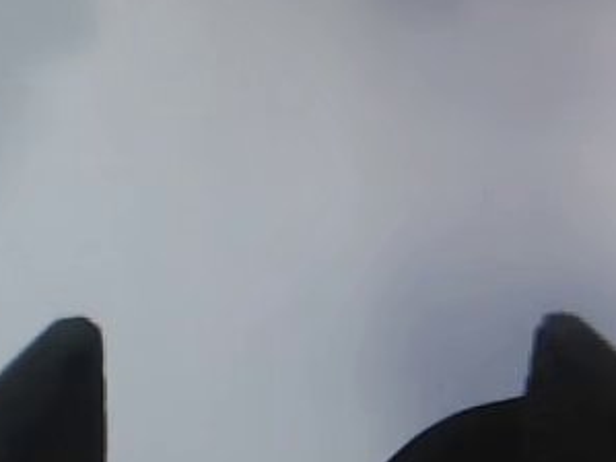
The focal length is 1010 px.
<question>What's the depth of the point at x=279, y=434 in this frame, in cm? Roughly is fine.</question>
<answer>The camera is 28 cm from the point at x=279, y=434.</answer>
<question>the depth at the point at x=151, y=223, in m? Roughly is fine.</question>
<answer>It's roughly 0.26 m from the lens.</answer>
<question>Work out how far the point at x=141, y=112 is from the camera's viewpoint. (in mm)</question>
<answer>Approximately 254 mm.</answer>
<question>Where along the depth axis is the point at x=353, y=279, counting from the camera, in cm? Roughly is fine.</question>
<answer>I'd say 28 cm.</answer>
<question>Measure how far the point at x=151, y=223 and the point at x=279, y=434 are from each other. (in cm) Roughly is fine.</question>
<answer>About 7 cm, straight-line.</answer>
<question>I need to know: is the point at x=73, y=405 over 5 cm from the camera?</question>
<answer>yes</answer>
